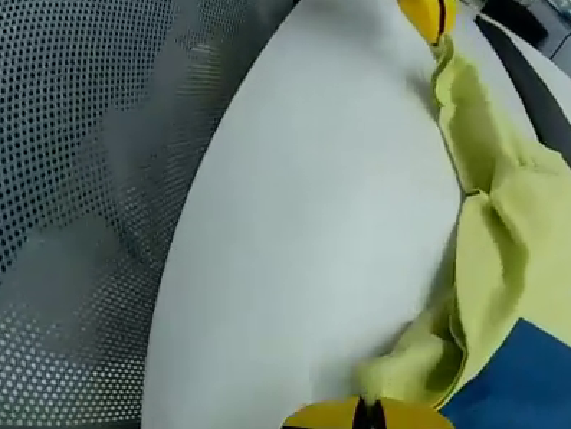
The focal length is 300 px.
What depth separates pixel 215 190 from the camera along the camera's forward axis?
13.6 cm

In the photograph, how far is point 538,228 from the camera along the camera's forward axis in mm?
137

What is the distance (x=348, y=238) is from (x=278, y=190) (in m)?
0.039

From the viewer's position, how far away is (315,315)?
11.8 centimetres

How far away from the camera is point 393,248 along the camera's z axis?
135 millimetres

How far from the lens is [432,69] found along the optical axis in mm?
213

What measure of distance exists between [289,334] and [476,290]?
0.297ft

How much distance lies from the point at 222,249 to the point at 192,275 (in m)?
0.017

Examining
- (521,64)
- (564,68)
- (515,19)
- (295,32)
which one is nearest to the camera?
(295,32)

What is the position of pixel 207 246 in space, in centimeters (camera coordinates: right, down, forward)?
(-3.3, 1.3, 12.5)

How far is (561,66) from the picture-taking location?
4.007 feet

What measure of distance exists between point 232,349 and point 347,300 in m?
0.052

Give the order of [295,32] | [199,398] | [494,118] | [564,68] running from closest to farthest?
[199,398] < [494,118] < [295,32] < [564,68]

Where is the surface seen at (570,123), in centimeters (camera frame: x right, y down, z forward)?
(35.1, -14.1, 25.2)

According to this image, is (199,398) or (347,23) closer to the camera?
(199,398)

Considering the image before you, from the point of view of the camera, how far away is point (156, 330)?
4.23 inches

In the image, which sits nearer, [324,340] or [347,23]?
[324,340]

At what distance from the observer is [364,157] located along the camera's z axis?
0.156m

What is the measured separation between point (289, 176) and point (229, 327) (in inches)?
2.89

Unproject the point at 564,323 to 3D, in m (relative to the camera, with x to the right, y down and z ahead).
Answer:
(0.175, 0.065, 0.123)

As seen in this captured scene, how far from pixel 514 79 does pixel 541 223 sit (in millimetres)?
221

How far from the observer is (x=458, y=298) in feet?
0.384

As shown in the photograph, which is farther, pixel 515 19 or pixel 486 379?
pixel 515 19
